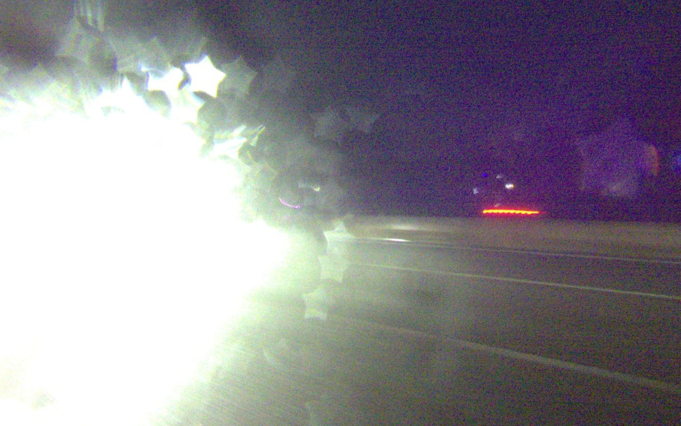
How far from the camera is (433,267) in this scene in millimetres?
10039

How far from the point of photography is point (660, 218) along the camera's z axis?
13.5m

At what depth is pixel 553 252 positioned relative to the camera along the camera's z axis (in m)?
12.4

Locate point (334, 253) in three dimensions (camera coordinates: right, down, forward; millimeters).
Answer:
(-145, 1017, 13061)

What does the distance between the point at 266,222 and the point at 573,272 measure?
1344 cm

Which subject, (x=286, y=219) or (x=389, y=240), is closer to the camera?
(x=389, y=240)

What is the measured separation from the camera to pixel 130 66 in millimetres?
1426

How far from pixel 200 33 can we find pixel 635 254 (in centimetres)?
1211

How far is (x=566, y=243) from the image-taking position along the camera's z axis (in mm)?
12387

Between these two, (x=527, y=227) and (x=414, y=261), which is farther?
(x=527, y=227)

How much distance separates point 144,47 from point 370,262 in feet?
32.0

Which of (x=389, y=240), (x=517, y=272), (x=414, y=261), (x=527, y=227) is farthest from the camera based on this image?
(x=389, y=240)

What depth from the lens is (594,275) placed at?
341 inches

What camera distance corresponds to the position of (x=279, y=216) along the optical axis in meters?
20.0

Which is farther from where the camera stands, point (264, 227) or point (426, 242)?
point (264, 227)

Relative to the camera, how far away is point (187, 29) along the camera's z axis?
1.39 meters

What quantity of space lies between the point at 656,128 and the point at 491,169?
12601mm

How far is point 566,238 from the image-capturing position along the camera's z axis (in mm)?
12439

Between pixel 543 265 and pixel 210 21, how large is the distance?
9.95 metres

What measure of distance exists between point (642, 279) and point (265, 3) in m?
8.86

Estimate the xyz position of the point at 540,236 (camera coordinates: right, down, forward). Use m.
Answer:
(5.25, 0.59, 12.91)

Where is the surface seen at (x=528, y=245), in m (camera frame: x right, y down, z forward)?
(4.97, 0.82, 12.96)

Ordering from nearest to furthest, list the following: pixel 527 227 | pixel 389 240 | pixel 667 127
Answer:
pixel 527 227 < pixel 389 240 < pixel 667 127
